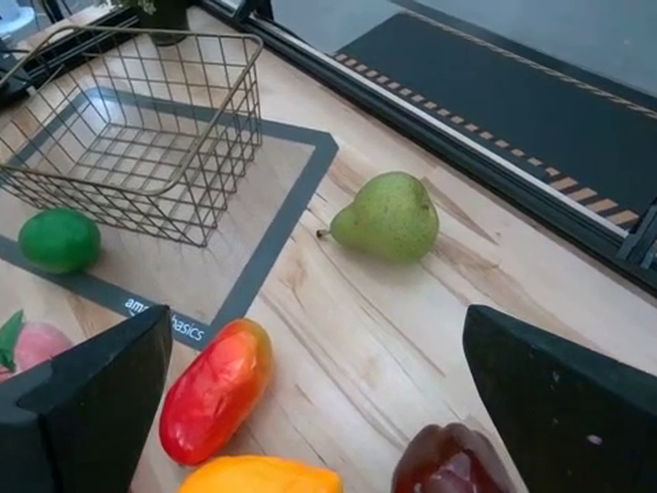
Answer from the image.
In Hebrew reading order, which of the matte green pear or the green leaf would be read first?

the matte green pear

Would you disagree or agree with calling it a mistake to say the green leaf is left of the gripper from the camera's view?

disagree

